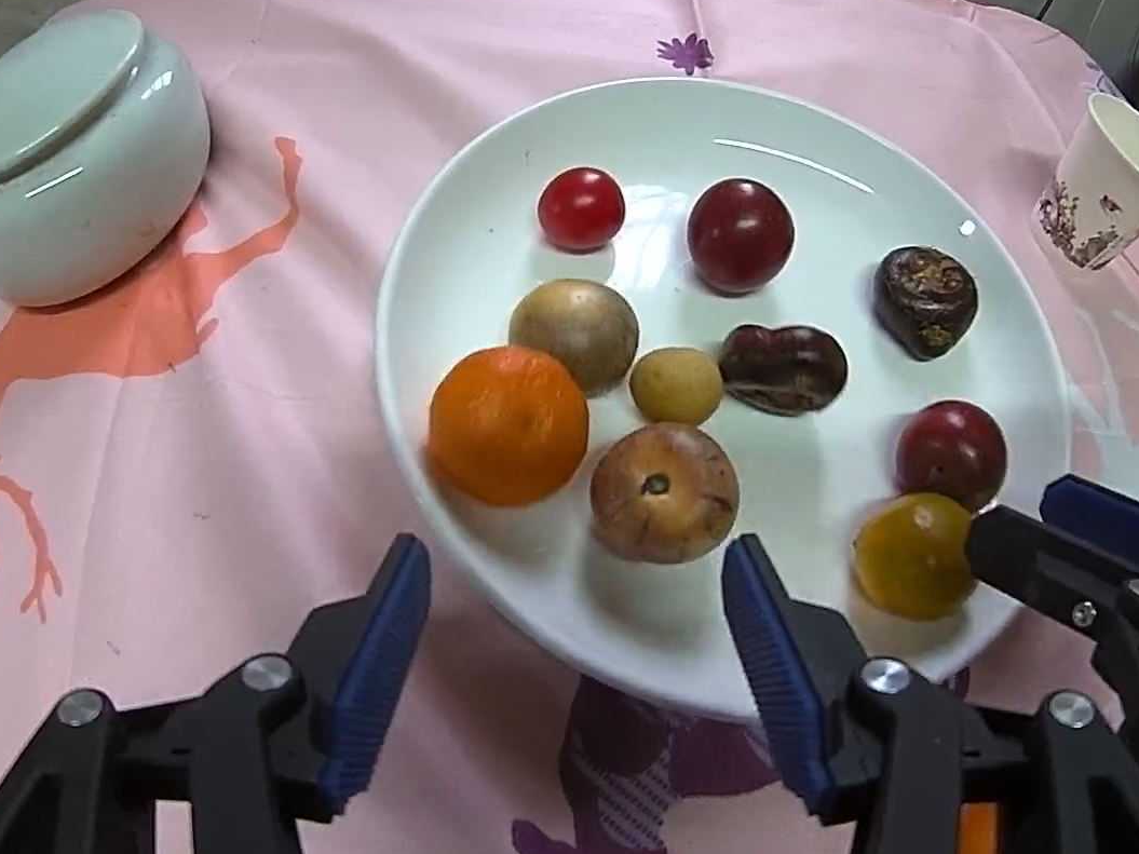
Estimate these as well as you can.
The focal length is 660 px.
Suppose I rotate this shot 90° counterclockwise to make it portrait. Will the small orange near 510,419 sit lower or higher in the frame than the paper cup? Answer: Lower.
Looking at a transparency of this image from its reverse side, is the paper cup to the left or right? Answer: Left.
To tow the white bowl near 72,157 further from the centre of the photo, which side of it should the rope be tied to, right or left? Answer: Left.
